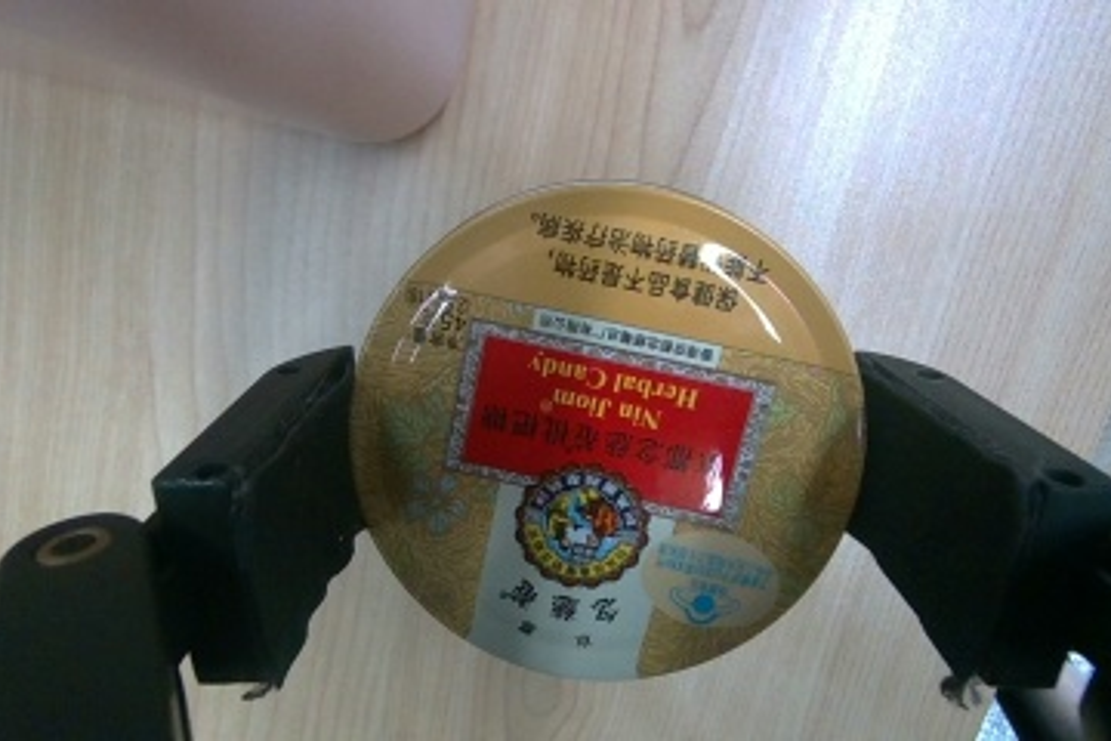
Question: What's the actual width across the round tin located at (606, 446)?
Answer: 6.7cm

